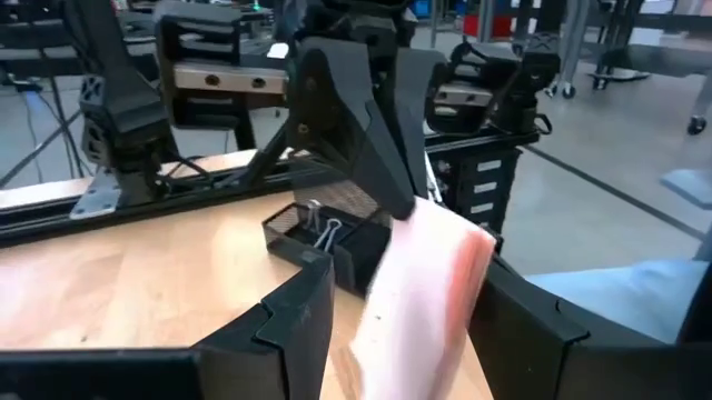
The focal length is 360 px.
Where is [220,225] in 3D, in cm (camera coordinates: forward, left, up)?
(45.8, 17.6, -2.7)

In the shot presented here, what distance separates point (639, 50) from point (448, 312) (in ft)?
14.449

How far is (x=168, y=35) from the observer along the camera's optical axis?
0.144m

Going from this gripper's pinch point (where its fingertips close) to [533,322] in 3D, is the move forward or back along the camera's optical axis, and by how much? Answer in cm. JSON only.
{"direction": "back", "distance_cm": 4.3}

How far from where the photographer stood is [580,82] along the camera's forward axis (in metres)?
3.930

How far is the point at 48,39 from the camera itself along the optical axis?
2.931ft

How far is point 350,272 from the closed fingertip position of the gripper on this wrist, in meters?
0.244

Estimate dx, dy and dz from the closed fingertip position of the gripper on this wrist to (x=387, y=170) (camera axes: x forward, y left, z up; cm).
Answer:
(3.0, -0.1, 3.2)

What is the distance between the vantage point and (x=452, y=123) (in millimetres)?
229

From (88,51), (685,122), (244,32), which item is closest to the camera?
(244,32)

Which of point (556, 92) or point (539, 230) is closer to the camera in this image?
point (539, 230)

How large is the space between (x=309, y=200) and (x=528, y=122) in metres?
0.426

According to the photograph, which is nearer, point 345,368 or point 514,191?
point 345,368

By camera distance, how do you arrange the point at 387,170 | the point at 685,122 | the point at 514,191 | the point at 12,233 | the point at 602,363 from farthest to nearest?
the point at 685,122 > the point at 514,191 > the point at 12,233 > the point at 387,170 > the point at 602,363

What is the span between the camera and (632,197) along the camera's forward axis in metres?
1.987

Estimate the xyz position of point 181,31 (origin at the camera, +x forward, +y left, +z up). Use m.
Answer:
(0.145, 0.072, 0.070)

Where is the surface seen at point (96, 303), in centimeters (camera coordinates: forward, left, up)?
(34.9, 25.8, -9.8)

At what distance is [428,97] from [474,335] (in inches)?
4.79

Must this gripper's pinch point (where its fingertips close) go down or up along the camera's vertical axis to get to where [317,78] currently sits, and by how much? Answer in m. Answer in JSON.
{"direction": "up", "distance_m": 0.074}

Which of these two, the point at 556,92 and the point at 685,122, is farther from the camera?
the point at 556,92

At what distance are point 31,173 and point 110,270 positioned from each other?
298.3cm

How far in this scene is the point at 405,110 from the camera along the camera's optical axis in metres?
0.158

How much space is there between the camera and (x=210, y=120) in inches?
7.08

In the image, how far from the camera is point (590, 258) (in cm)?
158.3

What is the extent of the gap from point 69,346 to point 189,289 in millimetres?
103

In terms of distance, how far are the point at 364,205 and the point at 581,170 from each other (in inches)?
91.52

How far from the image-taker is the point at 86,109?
0.411 m
